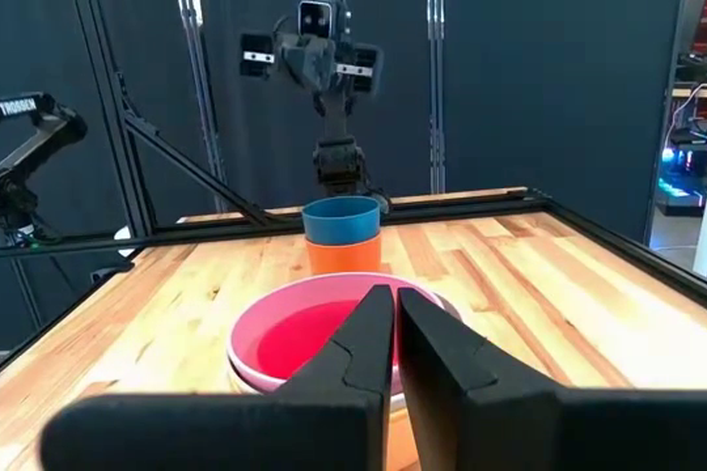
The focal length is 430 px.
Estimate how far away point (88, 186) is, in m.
1.198
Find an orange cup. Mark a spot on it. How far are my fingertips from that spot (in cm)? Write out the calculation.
Where the fingertips would meet: at (395, 309), depth ≈ 10.9 cm
Orange cup: at (335, 259), depth ≈ 39.5 cm
Ahead = object depth - fingertip depth = 39.5 - 10.9 = 28.6 cm
Right of the fingertips ≈ -2.8 cm
Down from the fingertips ≈ 0.3 cm
Straight-line distance = sqrt(ahead^2 + right^2 + down^2) = sqrt(28.6^2 + (-2.8)^2 + 0.3^2) = 28.7 cm
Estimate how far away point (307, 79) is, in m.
0.502
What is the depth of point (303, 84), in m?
0.513
